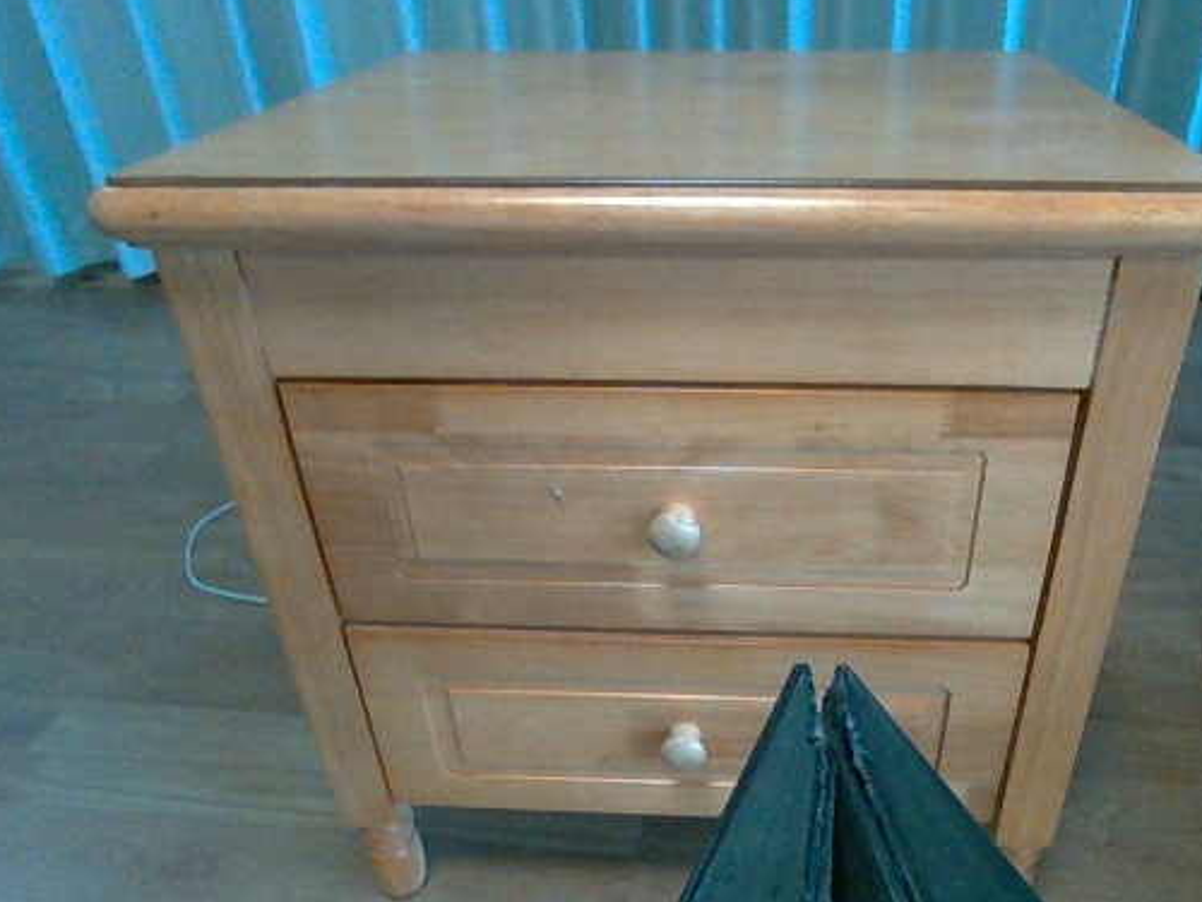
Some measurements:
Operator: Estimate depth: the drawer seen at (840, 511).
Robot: 46.4 centimeters
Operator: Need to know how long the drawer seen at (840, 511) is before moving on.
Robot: 36.5 centimeters
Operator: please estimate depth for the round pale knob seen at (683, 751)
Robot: 53.6 centimeters
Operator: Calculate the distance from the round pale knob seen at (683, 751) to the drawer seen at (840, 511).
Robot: 17.4 centimeters
